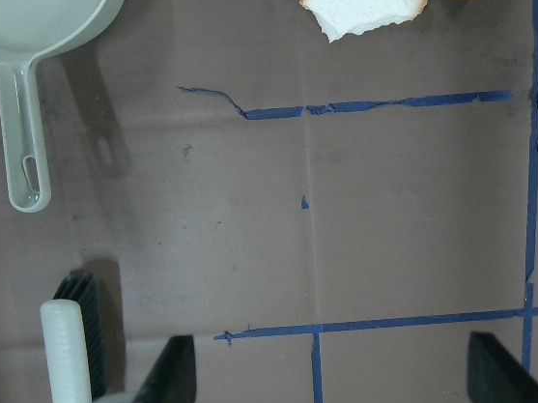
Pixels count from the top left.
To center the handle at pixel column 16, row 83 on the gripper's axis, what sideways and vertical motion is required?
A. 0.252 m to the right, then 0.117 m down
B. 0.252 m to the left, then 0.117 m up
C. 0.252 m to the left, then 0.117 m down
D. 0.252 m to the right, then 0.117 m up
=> B. 0.252 m to the left, then 0.117 m up
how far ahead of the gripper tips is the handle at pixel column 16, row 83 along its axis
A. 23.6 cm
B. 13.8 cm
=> A. 23.6 cm
